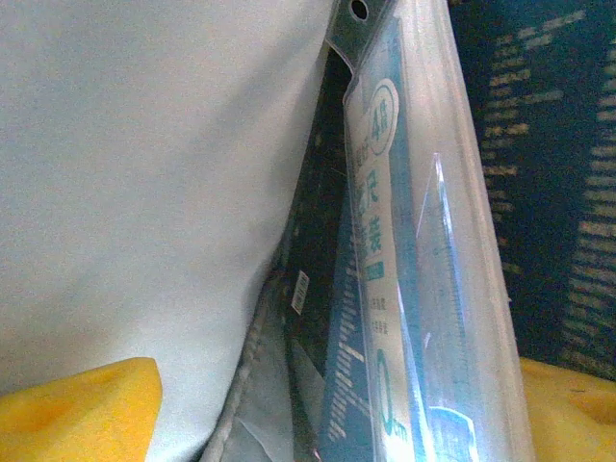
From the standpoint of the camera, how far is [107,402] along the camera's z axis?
7.1cm

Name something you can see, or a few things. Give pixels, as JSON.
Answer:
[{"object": "ruler packet", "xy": [403, 288]}]

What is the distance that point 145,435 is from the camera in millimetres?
86

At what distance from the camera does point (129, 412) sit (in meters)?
0.080

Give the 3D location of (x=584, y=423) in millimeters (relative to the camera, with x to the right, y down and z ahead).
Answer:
(44, 30, 60)

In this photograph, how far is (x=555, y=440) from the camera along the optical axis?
6.3 centimetres

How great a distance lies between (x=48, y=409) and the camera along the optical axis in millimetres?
71

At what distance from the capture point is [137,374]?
8.3cm

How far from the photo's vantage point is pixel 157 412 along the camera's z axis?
93mm

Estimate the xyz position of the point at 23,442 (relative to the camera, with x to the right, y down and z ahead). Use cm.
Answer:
(-4.4, 3.2, 5.8)

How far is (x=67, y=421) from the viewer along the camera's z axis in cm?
6.3
